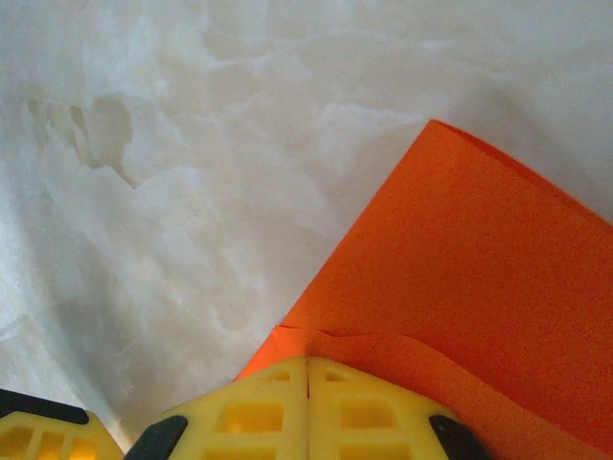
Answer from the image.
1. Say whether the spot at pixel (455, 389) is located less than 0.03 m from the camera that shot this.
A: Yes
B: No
B
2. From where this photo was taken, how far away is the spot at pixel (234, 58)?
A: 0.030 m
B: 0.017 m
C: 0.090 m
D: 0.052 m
C
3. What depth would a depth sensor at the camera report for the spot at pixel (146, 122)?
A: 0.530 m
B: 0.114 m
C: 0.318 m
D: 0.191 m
B
